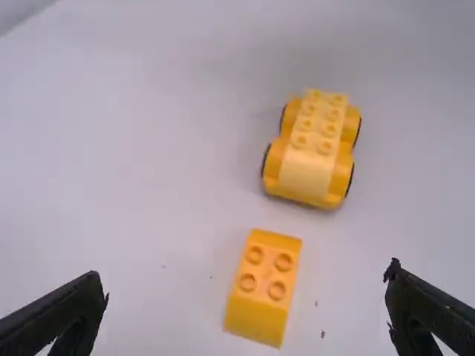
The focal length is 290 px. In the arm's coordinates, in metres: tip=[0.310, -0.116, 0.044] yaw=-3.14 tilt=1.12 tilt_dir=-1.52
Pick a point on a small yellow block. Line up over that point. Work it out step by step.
Small yellow block: at (263, 285)
Spot straight below the gripper: (258, 327)
Error right in the picture ≈ 0.004 m
Error up in the picture ≈ 0.019 m
Picture right, in the arm's axes = (cos(yaw), sin(yaw)) = (cos(-3.14), sin(-3.14)) = (-1.000, -0.002)
Picture up, in the arm's axes = (-sin(yaw), cos(yaw)) = (0.002, -1.000)
Move = error right * picture right + error up * picture up = 0.004 * (-1.000, -0.002) + 0.019 * (0.002, -1.000) = (-0.004, -0.019) m
New position = tip + move = (0.310, -0.116) + (-0.004, -0.019) = (0.306, -0.135) m
Distance to move = sqrt((-0.004)^2 + (-0.019)^2) = 0.019 m
Lined up already (within 0.02 m)? 0.019 < 0.02, so yes
